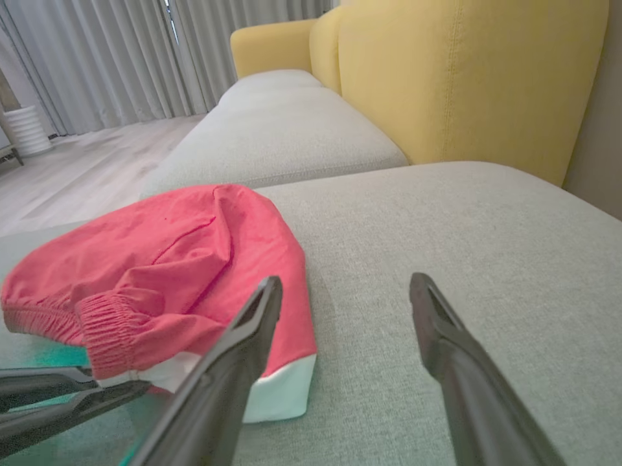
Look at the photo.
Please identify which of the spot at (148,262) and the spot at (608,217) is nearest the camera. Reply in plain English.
The closer one is the spot at (148,262).
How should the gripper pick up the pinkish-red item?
Pinch a raised fold of the soft fabric gently and lift it slowly so that it doesn't snag.
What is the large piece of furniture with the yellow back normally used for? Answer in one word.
Sitting
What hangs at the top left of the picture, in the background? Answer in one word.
Curtains
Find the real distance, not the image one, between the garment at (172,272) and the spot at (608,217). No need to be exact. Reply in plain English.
Best guess: 426 millimetres.
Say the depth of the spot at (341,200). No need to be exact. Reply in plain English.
Somewhere near 402 millimetres.
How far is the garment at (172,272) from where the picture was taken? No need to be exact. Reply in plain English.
It's 208 millimetres away.
